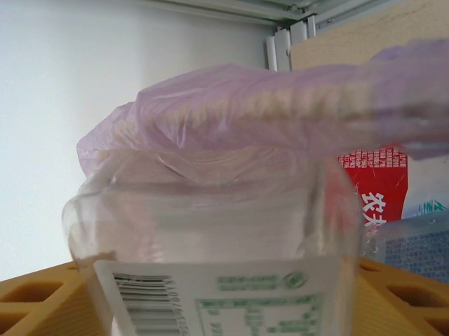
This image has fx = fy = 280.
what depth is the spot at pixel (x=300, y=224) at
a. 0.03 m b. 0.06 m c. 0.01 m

b

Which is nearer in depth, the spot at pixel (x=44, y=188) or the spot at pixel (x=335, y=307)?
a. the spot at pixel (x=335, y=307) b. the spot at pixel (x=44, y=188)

a

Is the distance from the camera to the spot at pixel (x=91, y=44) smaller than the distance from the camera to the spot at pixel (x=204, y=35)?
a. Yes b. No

a

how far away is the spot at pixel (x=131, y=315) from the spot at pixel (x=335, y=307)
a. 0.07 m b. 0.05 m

b

